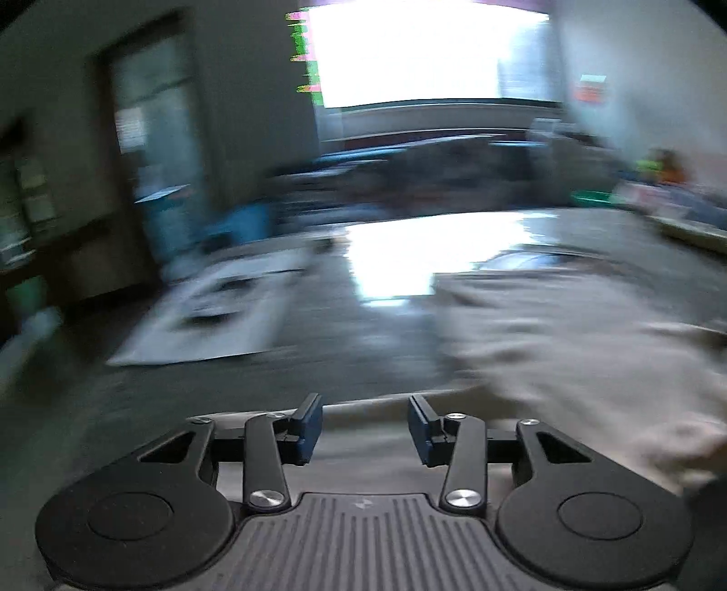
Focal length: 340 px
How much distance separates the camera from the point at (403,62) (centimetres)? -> 215.0cm
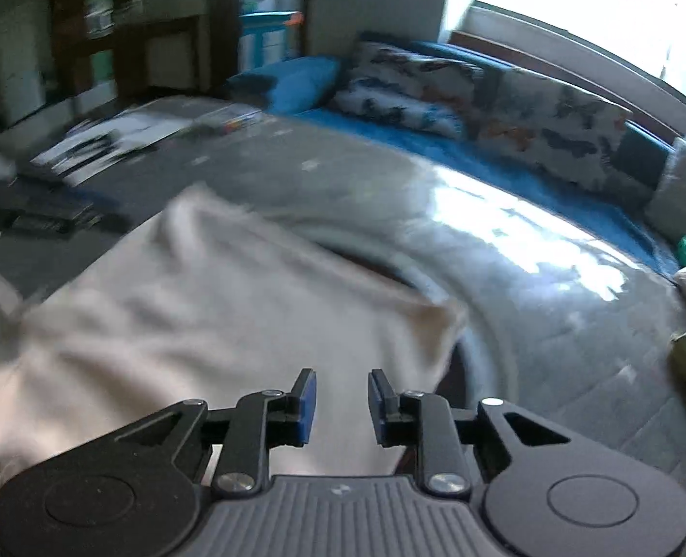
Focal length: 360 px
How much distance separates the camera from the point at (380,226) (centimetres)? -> 34.5cm
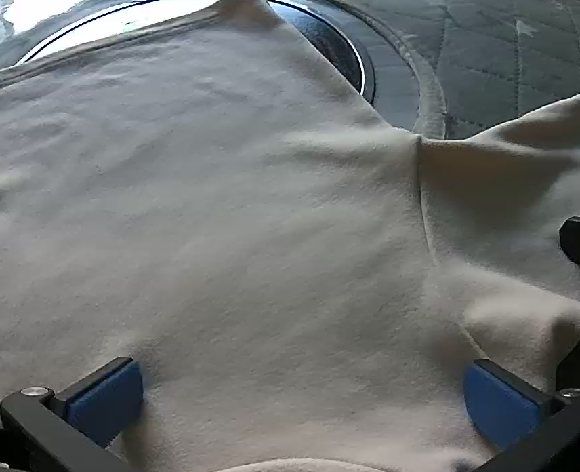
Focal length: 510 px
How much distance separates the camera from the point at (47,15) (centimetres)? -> 34.7cm
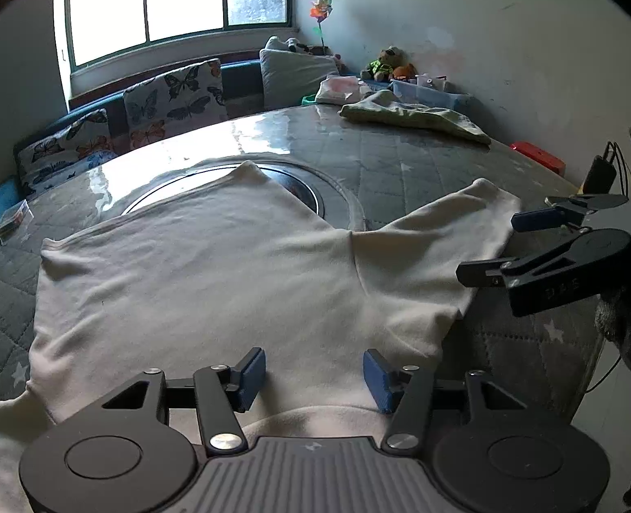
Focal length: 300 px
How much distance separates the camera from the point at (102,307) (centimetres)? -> 19.6cm
